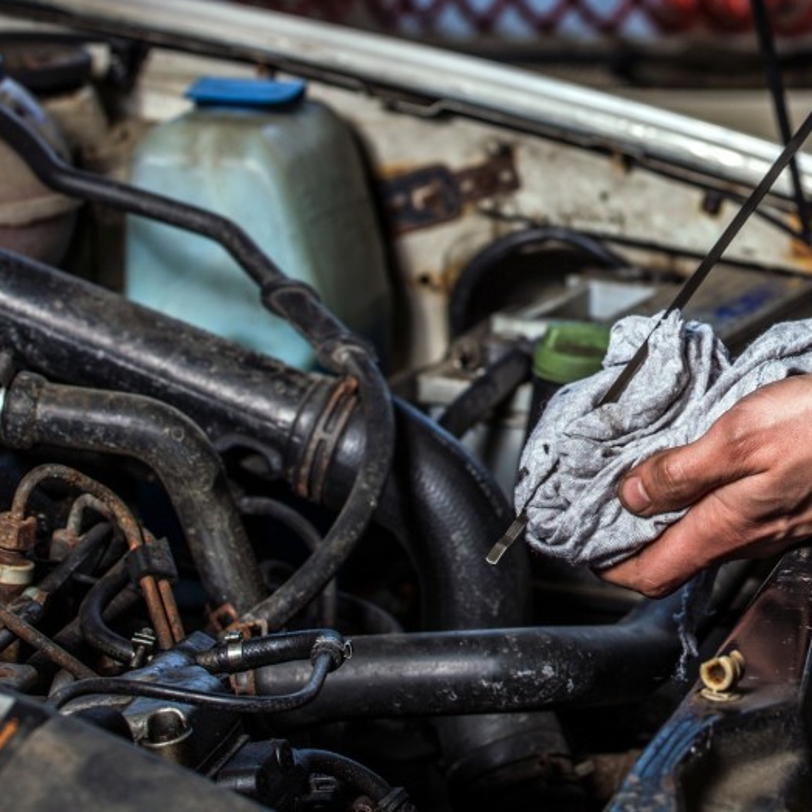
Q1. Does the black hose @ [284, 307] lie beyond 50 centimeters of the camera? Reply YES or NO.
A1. YES.

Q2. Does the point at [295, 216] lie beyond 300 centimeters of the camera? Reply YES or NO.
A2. NO.

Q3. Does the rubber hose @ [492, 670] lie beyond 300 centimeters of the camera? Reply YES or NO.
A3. NO.

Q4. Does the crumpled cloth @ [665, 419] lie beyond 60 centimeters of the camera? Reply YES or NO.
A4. YES.

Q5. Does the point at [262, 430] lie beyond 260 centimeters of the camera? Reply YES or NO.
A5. NO.

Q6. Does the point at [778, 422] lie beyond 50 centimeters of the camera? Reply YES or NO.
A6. YES.

